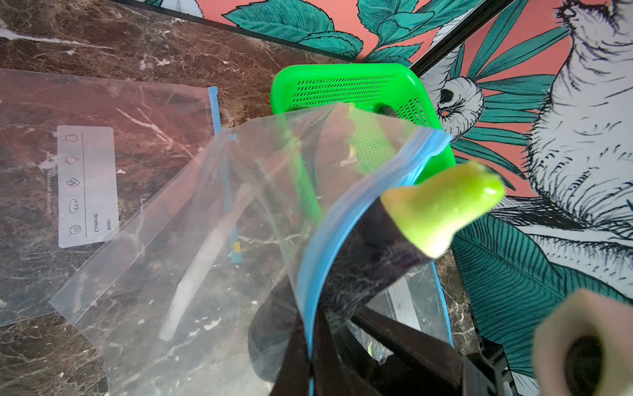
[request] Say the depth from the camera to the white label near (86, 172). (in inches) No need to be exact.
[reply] Approximately 11 in.
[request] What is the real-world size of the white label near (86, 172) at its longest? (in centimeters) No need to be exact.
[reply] 14 cm, roughly.
